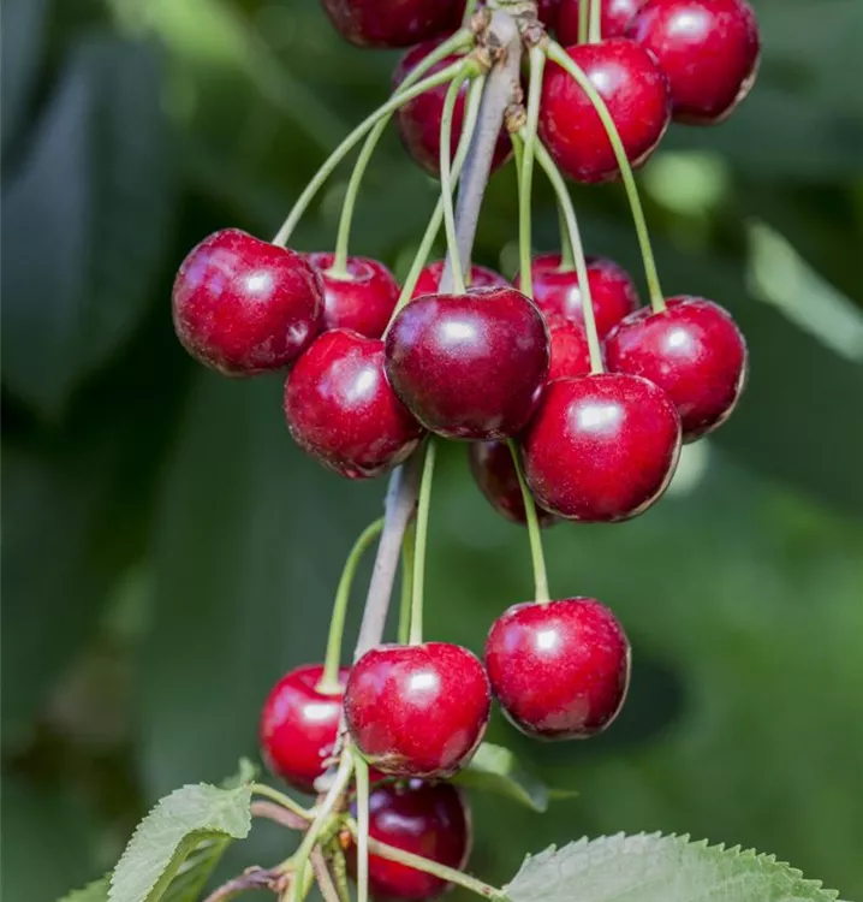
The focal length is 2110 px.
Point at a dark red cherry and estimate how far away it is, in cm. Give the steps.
Position in the image: (469, 361)
Edge pixels: (386, 357), (547, 366)
Apparent size = sqrt((547 - 386)^2 + (366 - 357)^2) = 161 px
Physical size ≈ 2.3 cm
Distance = focal length * physical size / apparent size = 2110 * 2.3 / 161 = 30.1 cm
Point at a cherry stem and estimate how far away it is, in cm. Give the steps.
Position in the image: (623, 166)
Edge pixels: (555, 41), (664, 308)
Apparent size = sqrt((664 - 555)^2 + (308 - 41)^2) = 288 px
Physical size ≈ 4.4 cm
Distance = focal length * physical size / apparent size = 2110 * 4.4 / 288 = 32.2 cm
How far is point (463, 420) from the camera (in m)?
0.300
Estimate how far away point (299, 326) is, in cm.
32.3
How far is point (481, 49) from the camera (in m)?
0.322
